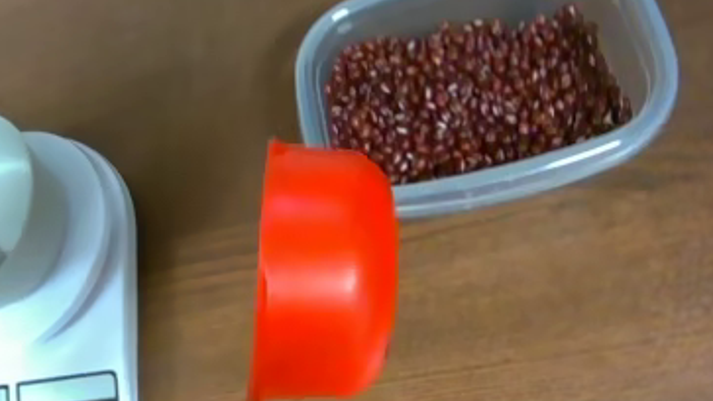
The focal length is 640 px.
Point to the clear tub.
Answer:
[637,32]

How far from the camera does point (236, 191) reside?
389mm

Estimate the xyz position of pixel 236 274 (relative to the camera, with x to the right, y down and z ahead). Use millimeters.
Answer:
(-71, 43, 369)

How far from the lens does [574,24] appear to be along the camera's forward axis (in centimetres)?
34.0

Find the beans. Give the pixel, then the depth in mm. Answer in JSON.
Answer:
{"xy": [470, 69], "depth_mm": 332}

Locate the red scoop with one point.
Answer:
(329,272)

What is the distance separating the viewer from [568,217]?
1.130 feet

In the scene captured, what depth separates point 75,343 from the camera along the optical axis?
0.347m

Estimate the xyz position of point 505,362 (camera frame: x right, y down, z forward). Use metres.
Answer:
(0.072, 0.080, 0.324)

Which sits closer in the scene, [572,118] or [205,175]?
[572,118]

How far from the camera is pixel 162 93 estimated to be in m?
0.429

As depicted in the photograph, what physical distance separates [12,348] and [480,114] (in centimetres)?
29.1

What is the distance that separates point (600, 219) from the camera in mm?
341

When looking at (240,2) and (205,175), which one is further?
(240,2)

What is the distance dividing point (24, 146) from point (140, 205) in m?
0.091

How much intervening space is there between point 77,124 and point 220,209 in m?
0.139

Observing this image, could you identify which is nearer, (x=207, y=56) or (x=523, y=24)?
(x=523, y=24)

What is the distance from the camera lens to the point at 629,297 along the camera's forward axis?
12.80 inches

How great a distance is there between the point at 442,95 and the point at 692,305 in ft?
0.500

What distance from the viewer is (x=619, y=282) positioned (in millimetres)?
328
